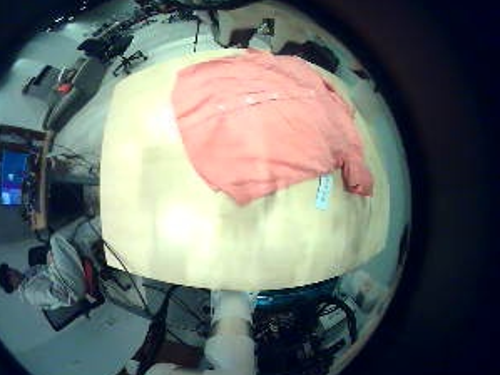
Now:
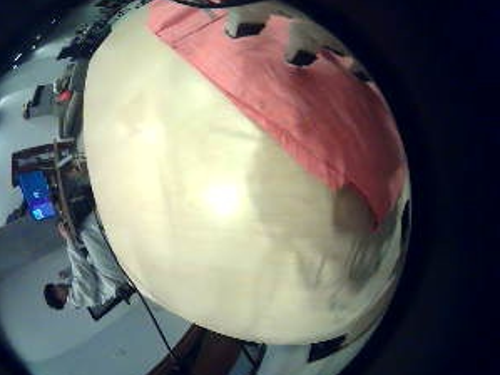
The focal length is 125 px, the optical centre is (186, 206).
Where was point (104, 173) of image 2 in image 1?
[122, 175]
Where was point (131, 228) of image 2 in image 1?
[135, 208]
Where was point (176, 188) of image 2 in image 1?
[169, 188]
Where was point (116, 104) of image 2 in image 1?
[144, 142]
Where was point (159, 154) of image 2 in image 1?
[165, 175]
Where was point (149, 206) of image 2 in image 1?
[153, 195]
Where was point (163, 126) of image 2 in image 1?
[169, 165]
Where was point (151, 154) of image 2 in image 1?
[161, 174]
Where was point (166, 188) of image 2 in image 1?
[164, 188]
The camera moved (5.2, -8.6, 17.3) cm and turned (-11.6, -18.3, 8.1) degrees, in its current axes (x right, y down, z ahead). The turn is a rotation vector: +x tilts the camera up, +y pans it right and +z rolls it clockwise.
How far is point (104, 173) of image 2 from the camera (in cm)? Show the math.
Match in image 1: (122, 175)
Lens distortion: too large to triangulate
Estimated depth ≈ 19.3 cm
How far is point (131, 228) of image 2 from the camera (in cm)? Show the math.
Match in image 1: (135, 208)
Lens distortion: small
Corrected for the turn = (135, 208) rotated by (11.6, 18.3, -8.1) degrees = (176, 187)
Parallax in x = 176 - 131 = 45 px
Pixels from centre = 176 - 186 = -10 px
Depth = (focal length · move right - pixels from centre · move ahead) / parallax = (125 · 5.2 - (-10) · 17.3) / 45 = (650 - (-173)) / 45 = 823 / 45 = 18.3 cm
